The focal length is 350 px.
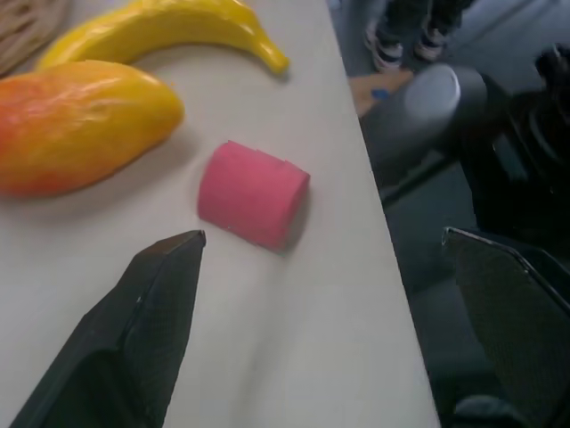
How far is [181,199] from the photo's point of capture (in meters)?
0.201

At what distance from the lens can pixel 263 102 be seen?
24.3 centimetres

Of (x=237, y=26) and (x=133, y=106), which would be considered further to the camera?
(x=237, y=26)

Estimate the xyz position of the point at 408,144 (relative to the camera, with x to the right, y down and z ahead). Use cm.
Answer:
(14.2, -7.9, 39.7)

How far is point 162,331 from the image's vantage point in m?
0.068

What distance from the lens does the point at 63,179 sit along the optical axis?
16.5 cm

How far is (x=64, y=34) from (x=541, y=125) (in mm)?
366

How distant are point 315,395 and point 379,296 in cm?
5.9

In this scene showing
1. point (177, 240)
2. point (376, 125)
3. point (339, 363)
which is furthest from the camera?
point (376, 125)

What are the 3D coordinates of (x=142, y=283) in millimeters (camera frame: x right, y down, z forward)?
(-27, 13, 66)

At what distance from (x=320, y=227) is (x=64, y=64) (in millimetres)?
153

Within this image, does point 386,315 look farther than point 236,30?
No

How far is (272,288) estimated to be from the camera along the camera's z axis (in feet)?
0.594

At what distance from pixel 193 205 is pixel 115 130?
0.056 m

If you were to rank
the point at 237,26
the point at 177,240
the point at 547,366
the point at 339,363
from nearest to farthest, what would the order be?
1. the point at 547,366
2. the point at 177,240
3. the point at 339,363
4. the point at 237,26

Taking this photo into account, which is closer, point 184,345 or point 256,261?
point 184,345

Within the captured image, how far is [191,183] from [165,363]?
0.148m

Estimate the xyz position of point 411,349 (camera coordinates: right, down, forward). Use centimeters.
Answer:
(6.3, 6.7, 17.1)

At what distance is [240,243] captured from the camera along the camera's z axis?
19.1 cm

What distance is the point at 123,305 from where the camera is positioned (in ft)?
0.203

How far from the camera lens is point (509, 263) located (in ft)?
0.241

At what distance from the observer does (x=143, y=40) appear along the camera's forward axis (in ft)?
0.715
